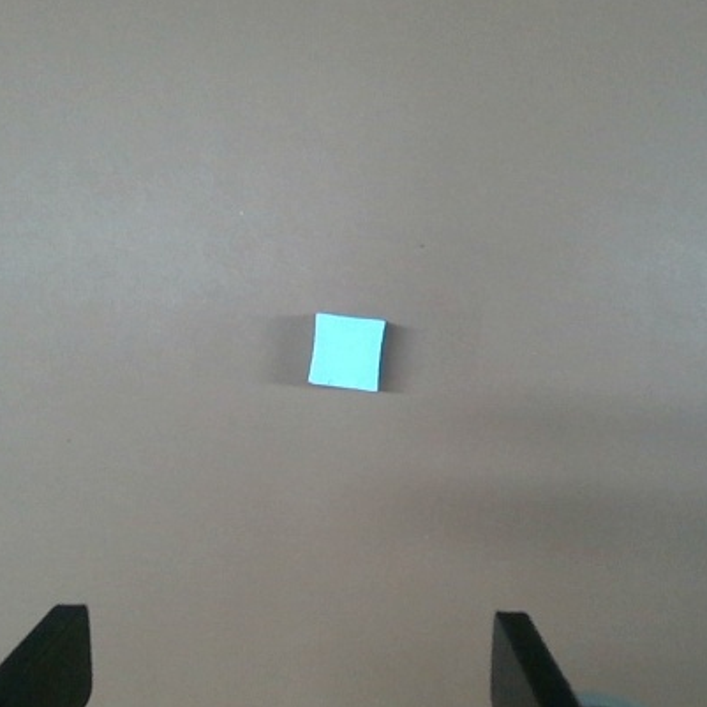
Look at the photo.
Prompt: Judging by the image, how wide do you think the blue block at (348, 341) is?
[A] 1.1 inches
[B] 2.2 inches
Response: [B] 2.2 inches

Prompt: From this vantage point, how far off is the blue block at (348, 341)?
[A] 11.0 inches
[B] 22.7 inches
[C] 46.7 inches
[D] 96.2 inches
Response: [B] 22.7 inches

